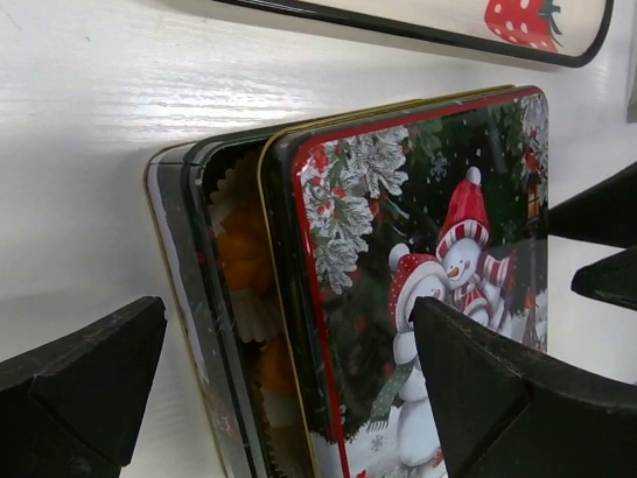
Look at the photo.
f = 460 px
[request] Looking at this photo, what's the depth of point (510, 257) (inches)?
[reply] 8.5
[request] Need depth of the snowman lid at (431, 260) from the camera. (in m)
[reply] 0.180
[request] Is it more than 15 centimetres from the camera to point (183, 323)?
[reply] Yep
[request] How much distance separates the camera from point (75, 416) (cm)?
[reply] 8.9
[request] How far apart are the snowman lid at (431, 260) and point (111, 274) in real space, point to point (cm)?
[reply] 12.5
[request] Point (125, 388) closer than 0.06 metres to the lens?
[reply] Nope
